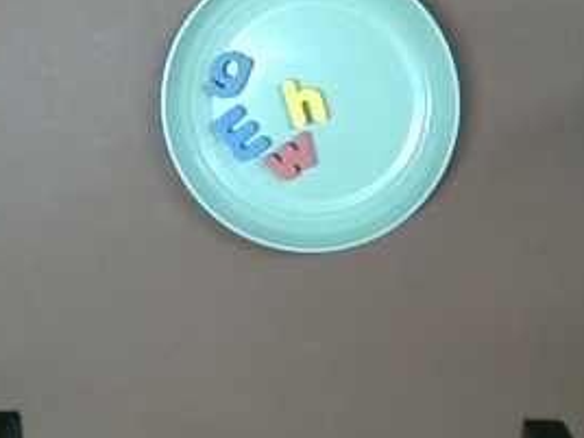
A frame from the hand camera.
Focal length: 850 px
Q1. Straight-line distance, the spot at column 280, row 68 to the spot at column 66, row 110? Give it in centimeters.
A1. 15.5

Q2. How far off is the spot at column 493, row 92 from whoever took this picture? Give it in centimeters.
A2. 57.4

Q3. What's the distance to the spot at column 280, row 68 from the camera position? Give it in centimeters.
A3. 57.6

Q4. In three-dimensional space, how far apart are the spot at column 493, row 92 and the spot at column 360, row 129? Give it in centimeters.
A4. 9.5

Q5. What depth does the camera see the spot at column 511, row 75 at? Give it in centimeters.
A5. 57.1

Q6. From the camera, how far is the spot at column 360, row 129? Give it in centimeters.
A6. 58.0

